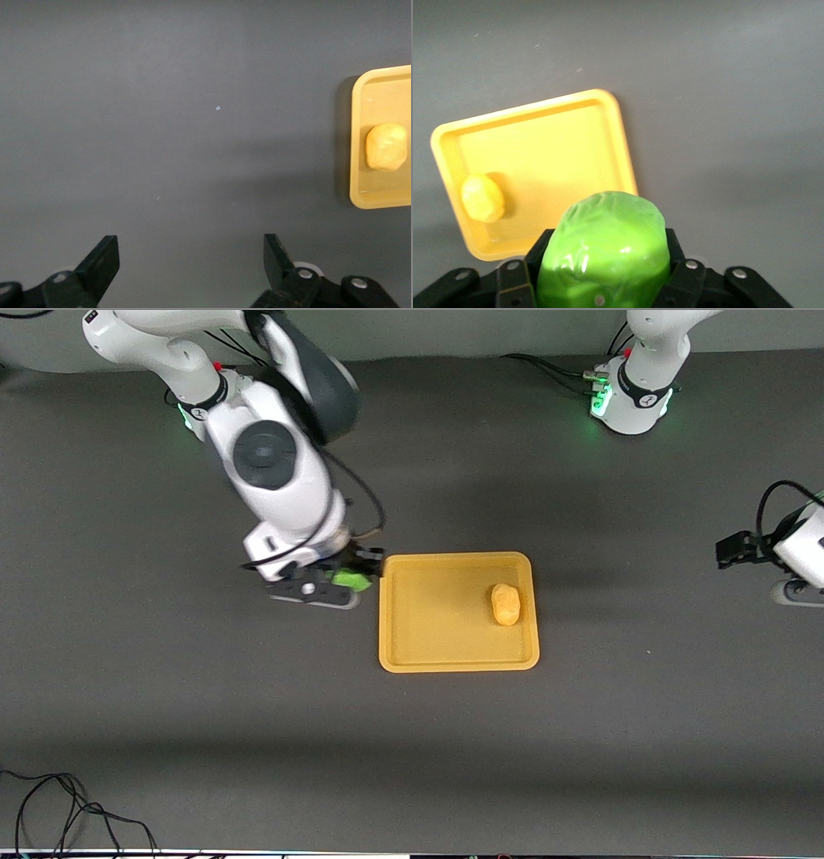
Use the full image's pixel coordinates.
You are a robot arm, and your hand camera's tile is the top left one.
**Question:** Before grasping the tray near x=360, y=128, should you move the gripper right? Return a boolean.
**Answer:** True

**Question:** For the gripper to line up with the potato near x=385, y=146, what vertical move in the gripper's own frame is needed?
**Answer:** Up 2 inches

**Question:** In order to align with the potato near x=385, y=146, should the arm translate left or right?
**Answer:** Right

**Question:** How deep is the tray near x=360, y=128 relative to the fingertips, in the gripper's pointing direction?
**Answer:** 12 inches

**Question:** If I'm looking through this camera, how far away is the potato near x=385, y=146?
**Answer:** 17 inches

